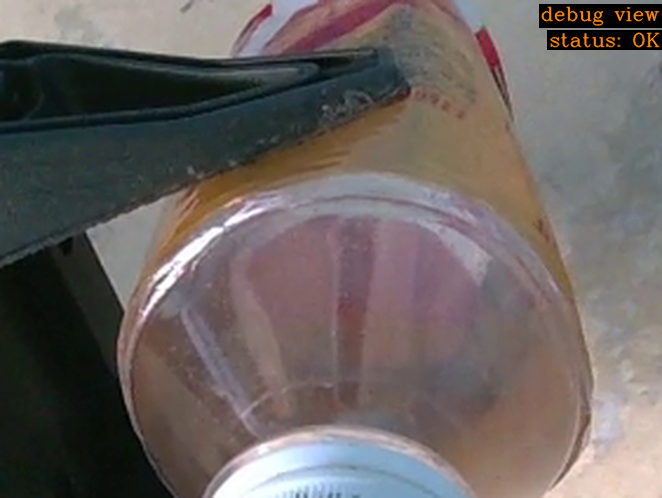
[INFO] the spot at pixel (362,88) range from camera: 13.9 cm.
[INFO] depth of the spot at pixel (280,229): 11.7 cm.
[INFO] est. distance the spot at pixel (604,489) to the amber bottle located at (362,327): 22.4 cm.
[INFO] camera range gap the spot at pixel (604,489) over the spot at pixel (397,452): 21.0 cm.
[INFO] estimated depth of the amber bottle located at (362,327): 11.4 cm.
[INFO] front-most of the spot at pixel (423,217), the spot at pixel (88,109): The spot at pixel (423,217).
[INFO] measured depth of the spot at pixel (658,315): 31.9 cm.
